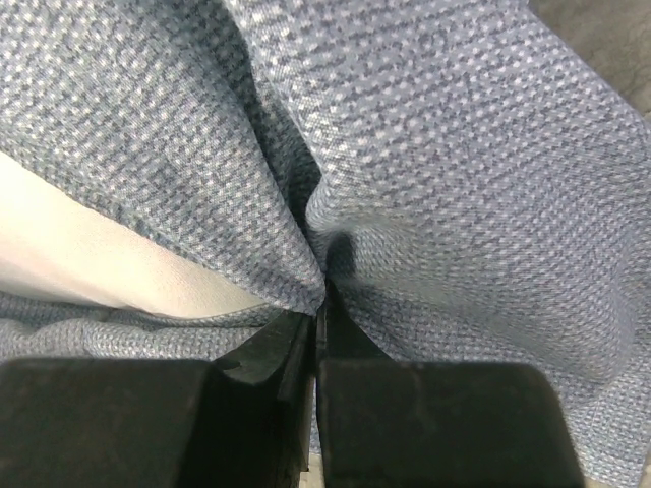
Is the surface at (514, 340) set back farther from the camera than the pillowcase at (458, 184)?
yes
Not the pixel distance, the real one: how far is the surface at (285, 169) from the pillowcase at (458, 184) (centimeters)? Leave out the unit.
4.4
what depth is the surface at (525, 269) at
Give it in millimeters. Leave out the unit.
102
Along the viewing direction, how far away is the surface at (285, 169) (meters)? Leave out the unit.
0.105
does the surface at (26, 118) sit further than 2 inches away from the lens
yes
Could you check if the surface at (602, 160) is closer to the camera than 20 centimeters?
yes
